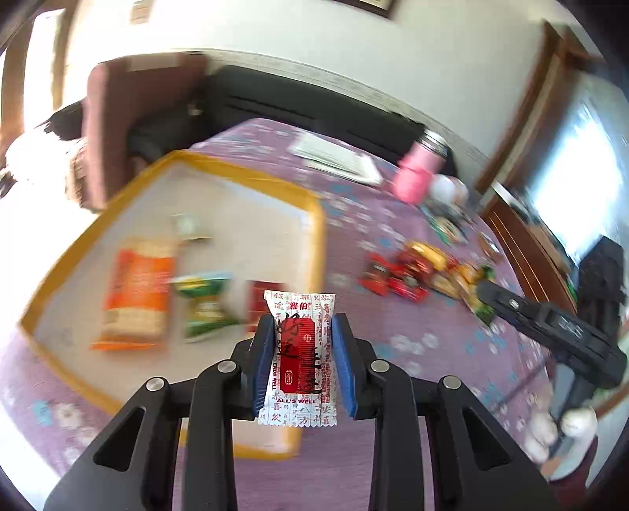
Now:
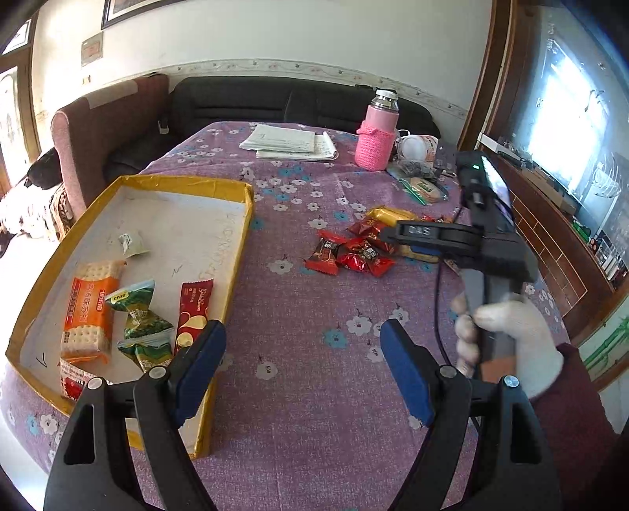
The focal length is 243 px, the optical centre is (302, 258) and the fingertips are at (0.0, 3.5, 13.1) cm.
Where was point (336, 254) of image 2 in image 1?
[383, 277]
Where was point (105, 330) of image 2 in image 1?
[165, 316]
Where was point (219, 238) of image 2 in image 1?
[283, 241]
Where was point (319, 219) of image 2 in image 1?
[367, 241]
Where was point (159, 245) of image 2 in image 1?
[219, 234]
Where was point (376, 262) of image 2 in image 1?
[416, 290]
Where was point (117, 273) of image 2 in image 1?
[177, 255]
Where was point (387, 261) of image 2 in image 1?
[423, 291]
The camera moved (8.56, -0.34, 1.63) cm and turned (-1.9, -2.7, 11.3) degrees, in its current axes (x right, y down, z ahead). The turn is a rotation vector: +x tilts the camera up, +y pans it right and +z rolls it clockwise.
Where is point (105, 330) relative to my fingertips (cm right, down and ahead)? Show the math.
In image 1: (165, 316)
Lens distortion: too large to triangulate
Depth by eye: about 15.7 cm
Right of the camera: about -17.8 cm
Down from the camera: about 6.5 cm
From the fingertips = (right, down, depth) - fingertips = (-17.8, 6.5, 15.7) - (0.0, 3.5, 13.1) = (-17.8, 3.0, 2.6) cm
Would the fingertips close on that exact spot? no
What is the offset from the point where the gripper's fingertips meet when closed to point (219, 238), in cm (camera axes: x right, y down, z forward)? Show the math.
In image 1: (283, 241)
Lens distortion: small
With the camera's turn undone = (283, 241) rotated by (1.9, 2.7, -11.3) degrees = (291, 236)
Parallax in x = 291 - 219 = 72 px
Pixels from centre = 291 - 302 = -11 px
Depth = (focal length * move right - pixels from centre * move ahead) / parallax = (243 * 8.56 - (-11) * 1.63) / 72 = (2080.08 - (-17.93)) / 72 = 2098.01 / 72 = 29.1 cm
Right of the camera: about -10.4 cm
Down from the camera: about -2.4 cm
From the fingertips = (right, down, depth) - fingertips = (-10.4, -2.4, 29.1) - (0.0, 3.5, 13.1) = (-10.4, -5.9, 16.0) cm
Would the fingertips close on that exact spot? no
